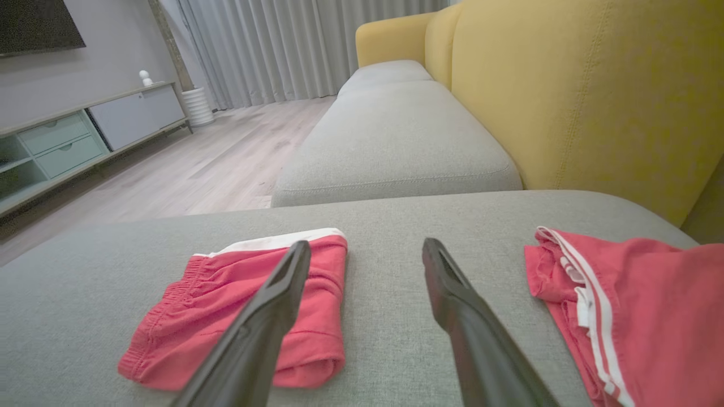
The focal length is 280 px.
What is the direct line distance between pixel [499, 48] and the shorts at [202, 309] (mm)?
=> About 871mm.
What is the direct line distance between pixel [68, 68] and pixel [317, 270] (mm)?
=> About 3006mm.
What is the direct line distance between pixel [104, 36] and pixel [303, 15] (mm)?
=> About 1855mm.
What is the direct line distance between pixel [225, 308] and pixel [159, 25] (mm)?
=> About 3645mm.
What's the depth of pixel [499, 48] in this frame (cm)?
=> About 71.3cm.
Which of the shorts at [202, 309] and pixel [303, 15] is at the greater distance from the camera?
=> Pixel [303, 15].
